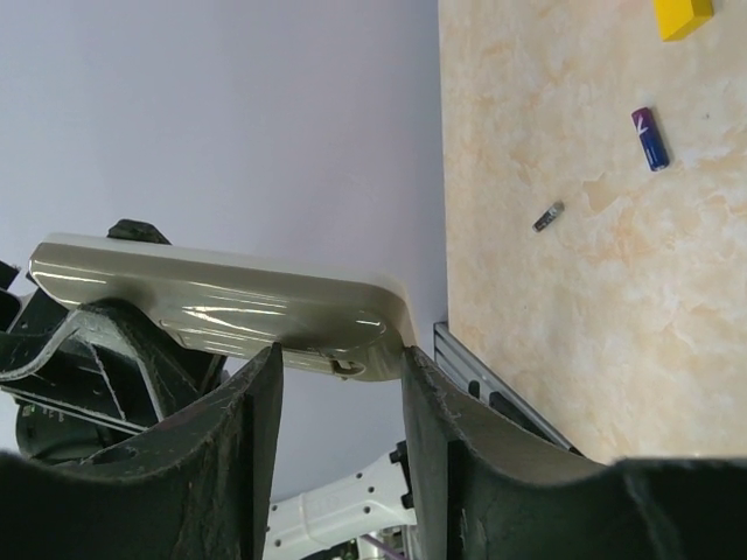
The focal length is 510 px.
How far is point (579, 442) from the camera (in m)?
0.472
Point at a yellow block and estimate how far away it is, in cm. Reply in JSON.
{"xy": [676, 23], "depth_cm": 29.3}
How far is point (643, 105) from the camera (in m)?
0.343
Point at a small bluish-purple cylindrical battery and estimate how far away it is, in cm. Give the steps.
Location: (648, 133)
Opposite edges: (640, 108), (661, 169)
Span in the image = √((661 - 640)² + (169 - 108)²) = 65 px
Physical span ≈ 4.4 cm
Depth = focal length · physical span / span in the image = 510 · 4.4 / 65 = 34.5 cm
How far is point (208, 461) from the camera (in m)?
0.071
